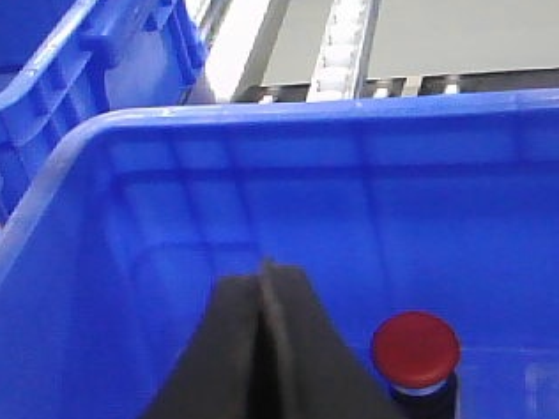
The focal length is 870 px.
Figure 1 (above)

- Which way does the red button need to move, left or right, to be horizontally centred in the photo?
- left
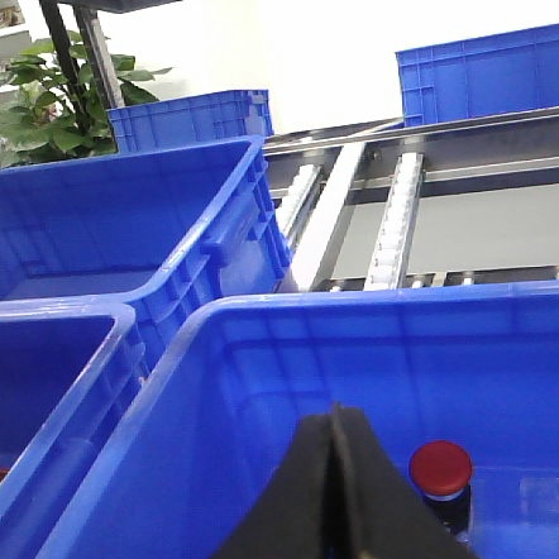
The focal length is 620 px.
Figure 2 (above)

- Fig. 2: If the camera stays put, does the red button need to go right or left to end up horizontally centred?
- left
